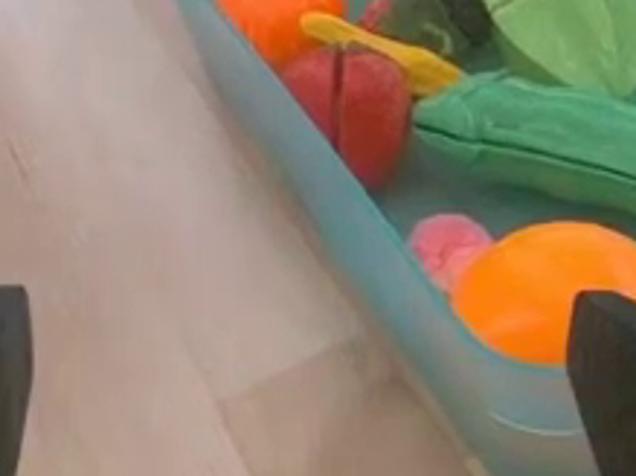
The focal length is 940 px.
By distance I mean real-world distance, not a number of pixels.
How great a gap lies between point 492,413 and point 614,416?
11.0 cm

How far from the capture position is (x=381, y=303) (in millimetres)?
265

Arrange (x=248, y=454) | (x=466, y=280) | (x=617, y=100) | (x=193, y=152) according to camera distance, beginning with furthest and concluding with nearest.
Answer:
(x=193, y=152) > (x=617, y=100) > (x=248, y=454) > (x=466, y=280)

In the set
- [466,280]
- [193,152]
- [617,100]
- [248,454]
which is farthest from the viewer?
[193,152]

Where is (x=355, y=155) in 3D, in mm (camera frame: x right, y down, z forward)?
(11, -26, 297)

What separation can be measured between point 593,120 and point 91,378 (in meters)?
0.16

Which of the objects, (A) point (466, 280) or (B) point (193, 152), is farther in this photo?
(B) point (193, 152)

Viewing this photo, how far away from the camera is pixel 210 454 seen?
25.3cm

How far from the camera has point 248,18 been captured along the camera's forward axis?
13.18 inches

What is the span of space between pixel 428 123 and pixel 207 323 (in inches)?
3.62

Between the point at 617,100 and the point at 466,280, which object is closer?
the point at 466,280

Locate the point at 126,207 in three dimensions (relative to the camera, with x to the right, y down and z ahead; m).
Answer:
(-0.068, -0.011, 0.328)

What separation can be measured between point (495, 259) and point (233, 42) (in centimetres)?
10.5

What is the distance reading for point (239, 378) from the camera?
0.27m

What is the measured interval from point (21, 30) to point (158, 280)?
0.19m

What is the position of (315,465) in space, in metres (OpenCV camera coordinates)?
(-0.002, 0.058, 0.248)

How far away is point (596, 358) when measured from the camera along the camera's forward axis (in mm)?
105

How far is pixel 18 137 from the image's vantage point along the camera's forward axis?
36.7 centimetres

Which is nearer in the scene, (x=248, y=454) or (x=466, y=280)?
(x=466, y=280)

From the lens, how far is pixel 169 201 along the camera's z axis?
1.072 ft

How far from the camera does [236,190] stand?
325mm

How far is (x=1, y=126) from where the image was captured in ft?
1.23

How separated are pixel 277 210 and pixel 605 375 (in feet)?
0.71
